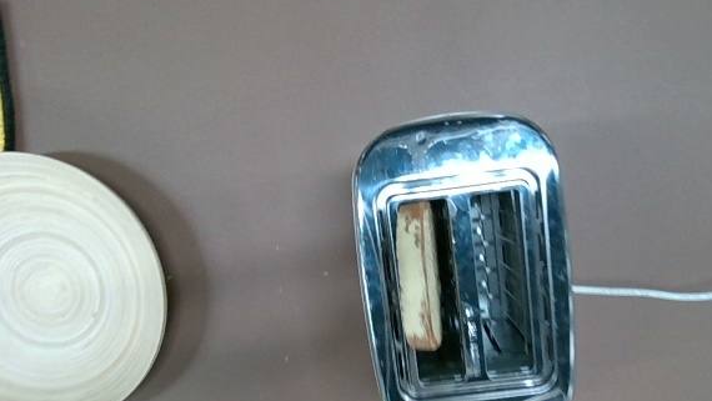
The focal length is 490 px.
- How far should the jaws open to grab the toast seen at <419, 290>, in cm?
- Around 2.7cm, I'd say.
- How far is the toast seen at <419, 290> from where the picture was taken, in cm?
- The toast seen at <419, 290> sits about 33.3cm away.
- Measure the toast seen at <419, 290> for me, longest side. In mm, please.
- I'd guess 103mm.
